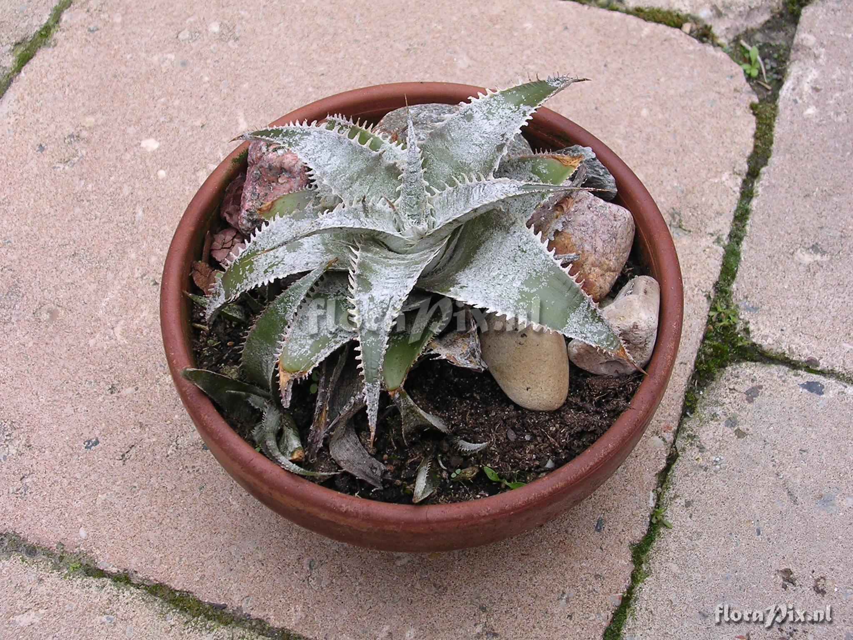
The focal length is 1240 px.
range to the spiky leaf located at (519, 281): 0.543 meters
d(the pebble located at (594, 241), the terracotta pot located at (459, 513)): 0.153 meters
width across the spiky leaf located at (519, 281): 0.037 meters
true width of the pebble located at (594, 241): 0.043 meters
